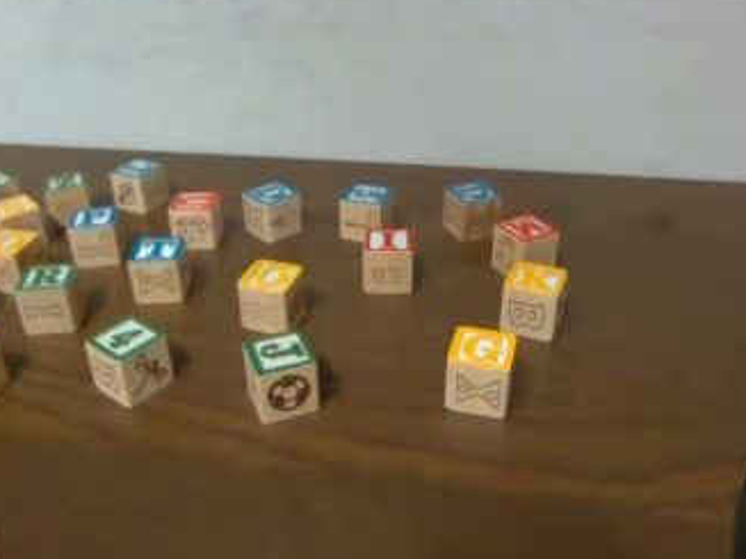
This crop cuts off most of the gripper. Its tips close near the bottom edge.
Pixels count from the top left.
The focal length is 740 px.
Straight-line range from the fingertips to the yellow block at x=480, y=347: 26.8 cm.
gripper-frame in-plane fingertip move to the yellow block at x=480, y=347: Right: 6.4 cm, then down: 11.2 cm.
